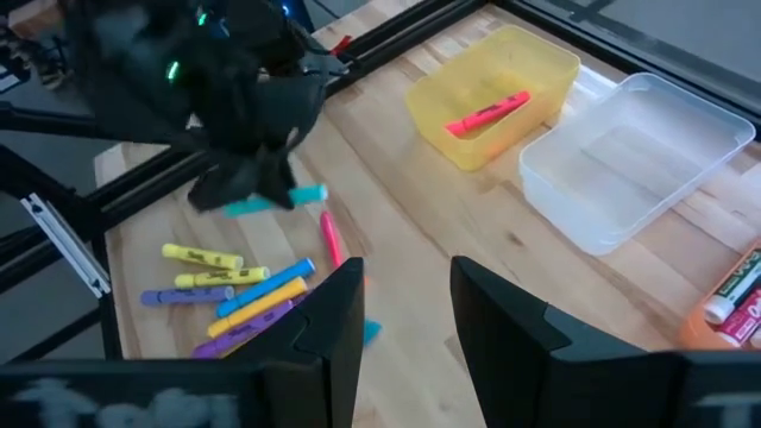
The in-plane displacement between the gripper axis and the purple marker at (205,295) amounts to two hundred fourteen millimetres left and one hundred ninety-six millimetres down.
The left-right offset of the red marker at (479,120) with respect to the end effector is one hundred twenty millimetres right.
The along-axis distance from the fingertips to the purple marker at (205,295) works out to two hundred ninety-five millimetres.
